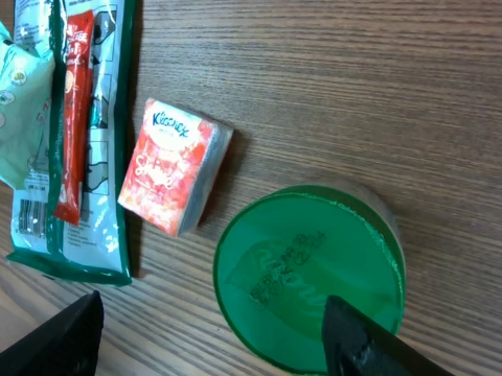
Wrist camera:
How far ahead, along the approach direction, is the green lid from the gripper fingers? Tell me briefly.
Estimated 1.0 inches.

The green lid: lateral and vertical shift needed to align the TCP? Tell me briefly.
That's 1.3 inches to the right and 0.2 inches up.

